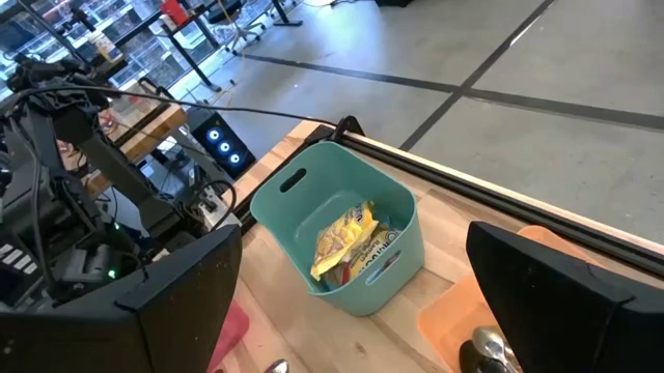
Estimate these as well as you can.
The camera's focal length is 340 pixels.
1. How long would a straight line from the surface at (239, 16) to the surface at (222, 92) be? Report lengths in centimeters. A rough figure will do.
About 129 centimeters apart.
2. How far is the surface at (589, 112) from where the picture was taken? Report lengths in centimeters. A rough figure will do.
It's roughly 153 centimeters from the lens.
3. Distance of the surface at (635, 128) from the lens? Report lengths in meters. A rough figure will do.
About 1.38 meters.
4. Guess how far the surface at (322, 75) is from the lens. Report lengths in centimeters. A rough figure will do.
308 centimeters or so.
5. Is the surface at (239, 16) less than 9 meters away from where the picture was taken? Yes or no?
Yes.
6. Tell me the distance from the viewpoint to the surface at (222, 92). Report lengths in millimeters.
Roughly 4071 millimeters from the viewpoint.
